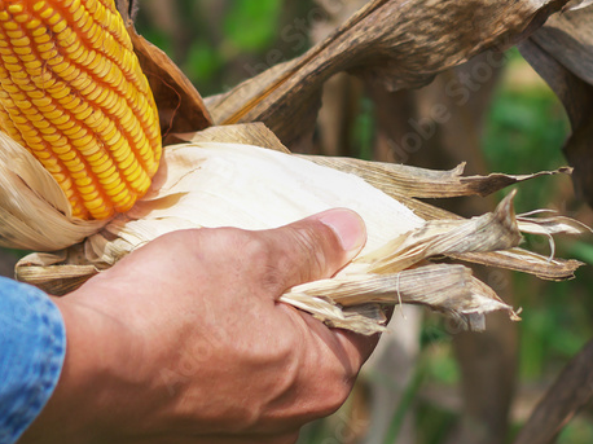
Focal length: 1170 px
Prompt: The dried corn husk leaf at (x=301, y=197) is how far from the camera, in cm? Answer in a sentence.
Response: The distance from the camera to the dried corn husk leaf at (x=301, y=197) is 40.3 centimeters.

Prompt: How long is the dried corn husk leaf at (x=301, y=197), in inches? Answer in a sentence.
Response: Based on the photo, the length of the dried corn husk leaf at (x=301, y=197) is estimated at 7.3 inches.

